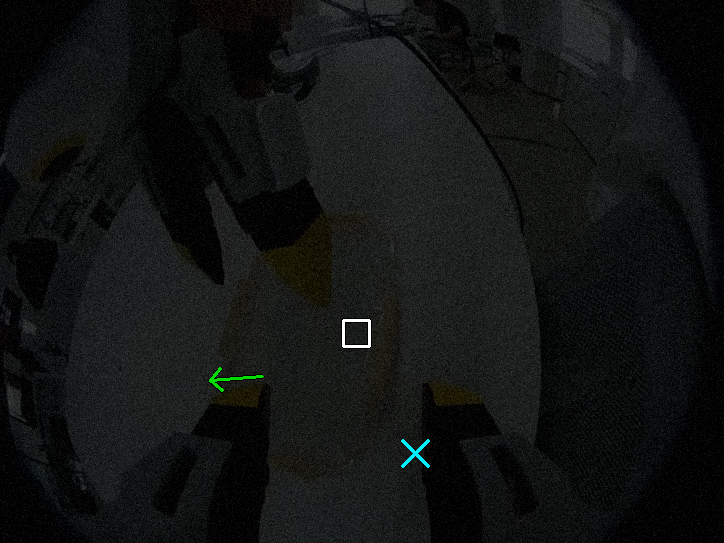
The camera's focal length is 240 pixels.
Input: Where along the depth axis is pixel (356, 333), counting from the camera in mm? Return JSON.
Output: {"estimate_mm": 209}
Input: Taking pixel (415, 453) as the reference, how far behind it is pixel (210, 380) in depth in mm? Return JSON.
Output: {"estimate_mm": 63}
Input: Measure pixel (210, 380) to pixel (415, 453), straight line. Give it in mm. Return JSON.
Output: {"estimate_mm": 224}
